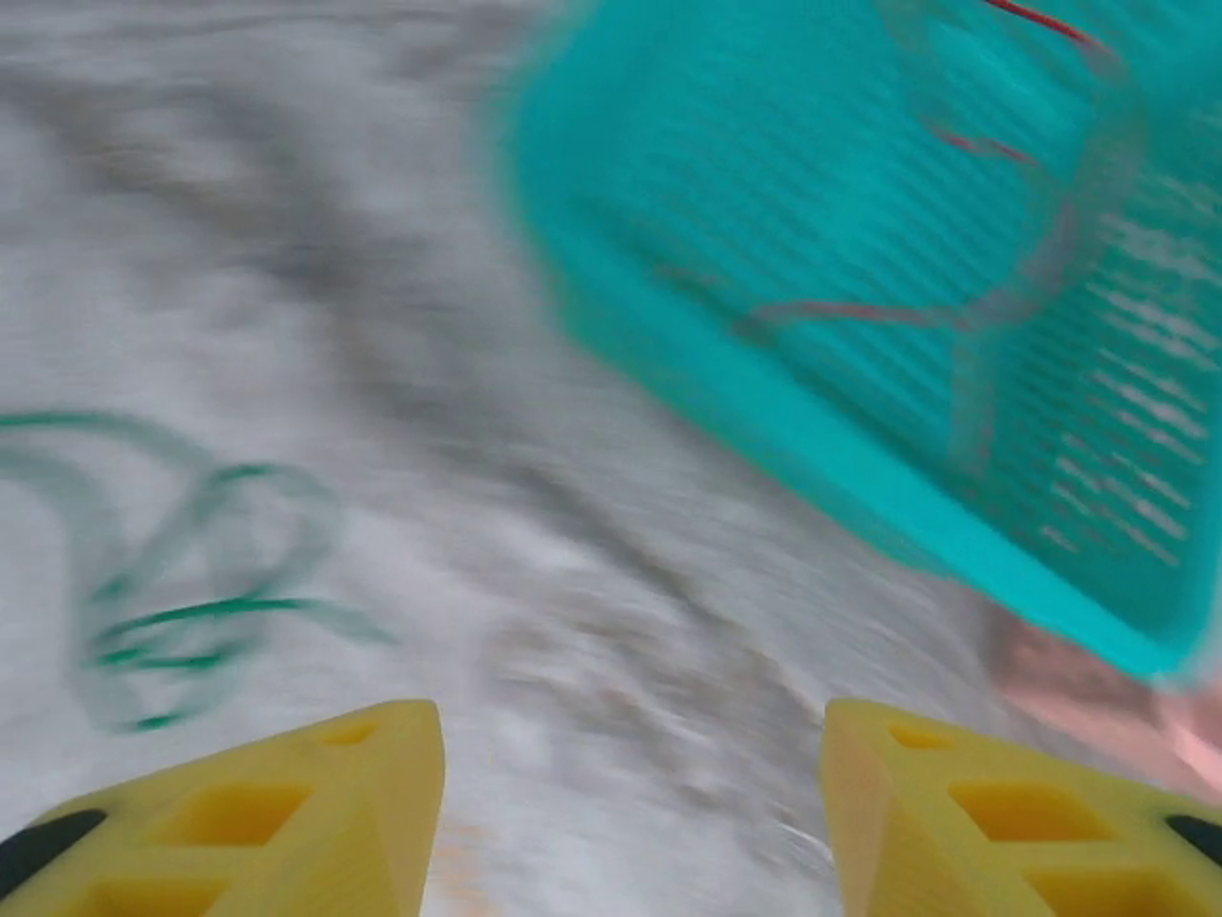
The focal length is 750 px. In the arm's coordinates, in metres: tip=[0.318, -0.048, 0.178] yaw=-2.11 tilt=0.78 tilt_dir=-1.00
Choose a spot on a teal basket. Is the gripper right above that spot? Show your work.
Teal basket: at (718, 157)
Going straight down, the gripper lands at: (428, 678)
Offset right in the picture ≈ 0.109 m
Offset up in the picture ≈ 0.212 m
Picture right, in the arm's axes = (cos(yaw), sin(yaw)) = (cos(-2.11), sin(-2.11)) = (-0.513, -0.858)
Picture up, in the arm's axes = (-sin(yaw), cos(yaw)) = (0.858, -0.513)
Move = offset right · picture right + offset up · picture up = 0.109 · (-0.513, -0.858) + 0.212 · (0.858, -0.513) = (0.126, -0.202) m
New position = tip + move = (0.318, -0.048) + (0.126, -0.202) = (0.444, -0.250) m
Length of the move = √(0.126² + (-0.202)²) = 0.238 m
Lined up (within 0.02 m)? 0.238 ≥ 0.02, so no
